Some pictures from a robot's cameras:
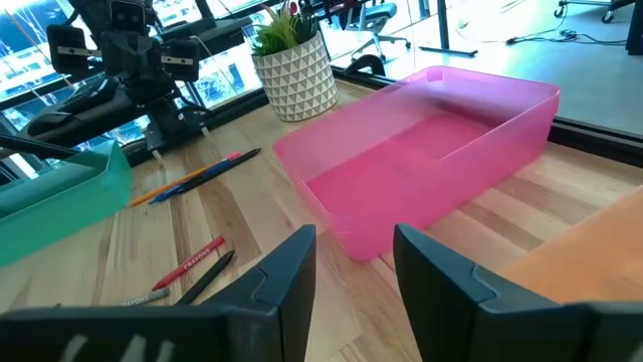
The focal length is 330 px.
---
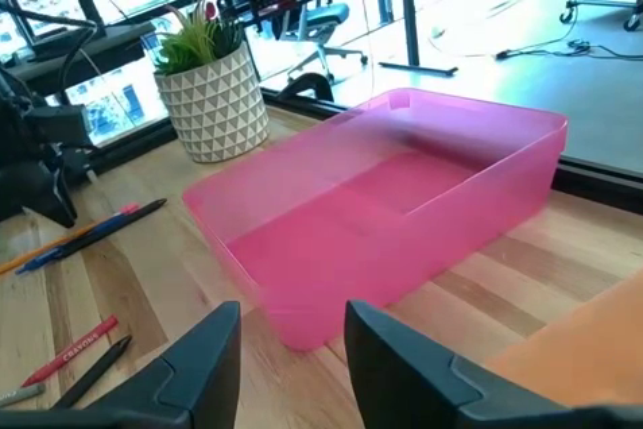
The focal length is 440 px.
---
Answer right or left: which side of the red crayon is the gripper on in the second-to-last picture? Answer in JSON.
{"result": "right"}
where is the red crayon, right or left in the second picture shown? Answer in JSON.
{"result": "left"}
